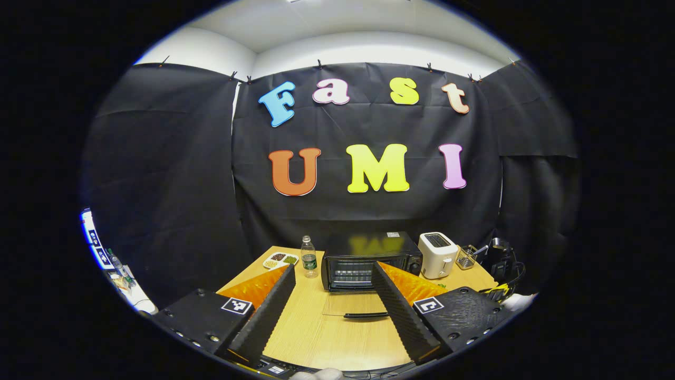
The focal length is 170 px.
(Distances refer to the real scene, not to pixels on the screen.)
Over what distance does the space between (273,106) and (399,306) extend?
109.6 cm

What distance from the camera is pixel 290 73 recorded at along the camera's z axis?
793 mm

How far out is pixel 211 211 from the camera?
73.1 cm

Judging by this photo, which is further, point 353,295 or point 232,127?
point 232,127

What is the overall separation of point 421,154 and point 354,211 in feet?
1.701

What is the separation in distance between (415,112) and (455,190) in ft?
1.839

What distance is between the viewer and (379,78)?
2.528ft

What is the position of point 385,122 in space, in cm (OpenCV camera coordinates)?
(27.2, -43.7, 81.6)

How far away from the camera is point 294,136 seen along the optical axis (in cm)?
86.6

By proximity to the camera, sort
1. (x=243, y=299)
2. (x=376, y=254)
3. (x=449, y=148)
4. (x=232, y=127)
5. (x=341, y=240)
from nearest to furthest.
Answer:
(x=243, y=299)
(x=376, y=254)
(x=341, y=240)
(x=449, y=148)
(x=232, y=127)

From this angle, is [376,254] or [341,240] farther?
[341,240]

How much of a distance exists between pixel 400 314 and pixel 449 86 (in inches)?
49.78

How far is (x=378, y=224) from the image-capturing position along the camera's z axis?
2.843 ft

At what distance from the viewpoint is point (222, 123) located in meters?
0.754

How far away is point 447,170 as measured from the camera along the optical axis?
785 mm

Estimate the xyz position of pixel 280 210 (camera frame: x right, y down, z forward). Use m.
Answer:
(-0.315, 0.109, 0.913)

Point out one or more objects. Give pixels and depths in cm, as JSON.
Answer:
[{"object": "bottle", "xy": [308, 257], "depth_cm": 58.7}, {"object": "tray", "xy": [279, 258], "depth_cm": 70.4}]

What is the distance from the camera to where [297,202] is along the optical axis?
2.960 feet
